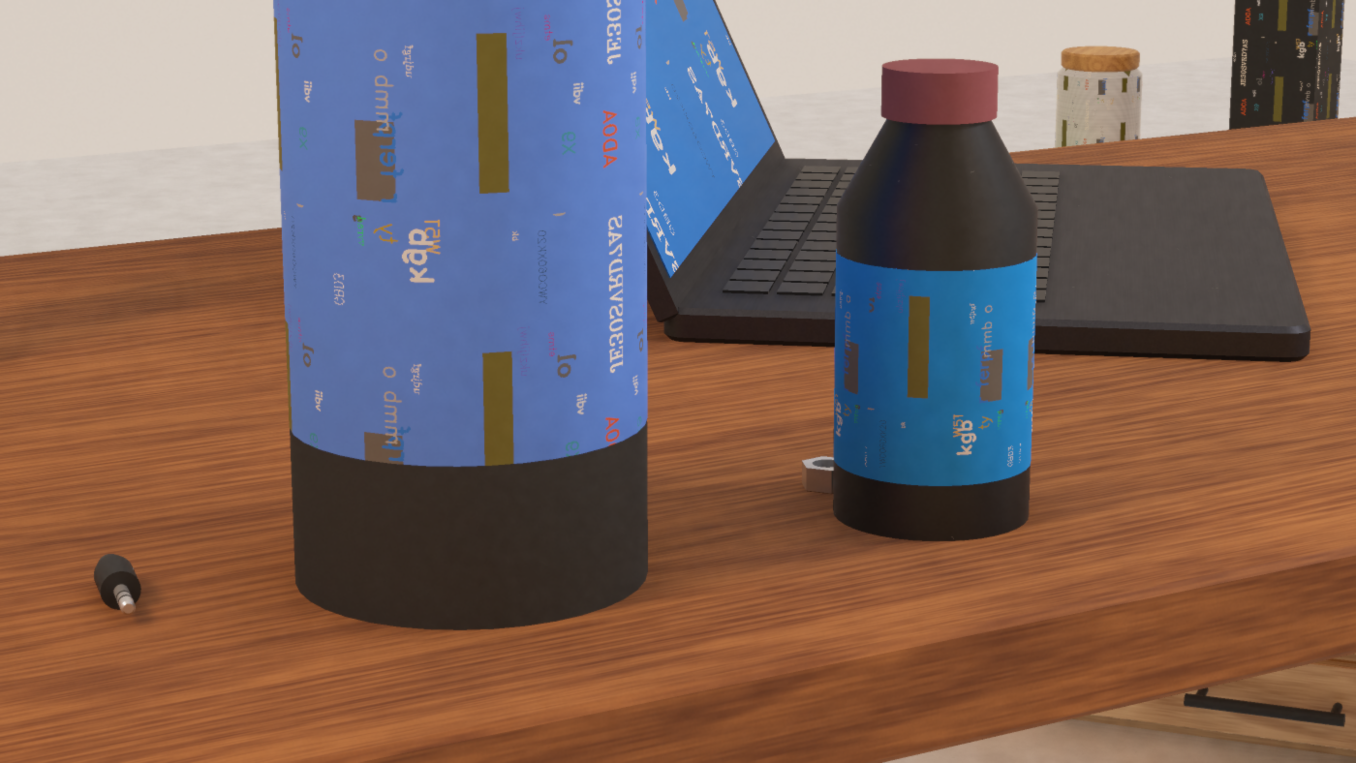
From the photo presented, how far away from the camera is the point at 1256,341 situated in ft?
2.96

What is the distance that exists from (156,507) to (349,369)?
129 mm

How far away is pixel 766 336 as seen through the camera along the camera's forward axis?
0.93 metres

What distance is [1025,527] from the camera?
0.72m

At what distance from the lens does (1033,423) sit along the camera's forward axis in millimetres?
828

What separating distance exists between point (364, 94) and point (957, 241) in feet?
0.53

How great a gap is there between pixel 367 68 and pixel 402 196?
0.097 ft

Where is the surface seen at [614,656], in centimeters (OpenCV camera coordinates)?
(-1.4, 6.3, 62.8)

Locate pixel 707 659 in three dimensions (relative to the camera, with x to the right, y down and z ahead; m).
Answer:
(0.007, 0.063, 0.626)

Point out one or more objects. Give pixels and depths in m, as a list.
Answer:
- bottle [935, 316]: 0.698 m

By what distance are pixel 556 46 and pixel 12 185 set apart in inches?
183.38

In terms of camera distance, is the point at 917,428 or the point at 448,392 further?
the point at 917,428

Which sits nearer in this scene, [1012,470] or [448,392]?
[448,392]

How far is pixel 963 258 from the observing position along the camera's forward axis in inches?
27.36

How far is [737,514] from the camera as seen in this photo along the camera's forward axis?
0.74 m

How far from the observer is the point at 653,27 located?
1.07 m

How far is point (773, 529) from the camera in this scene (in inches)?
28.50
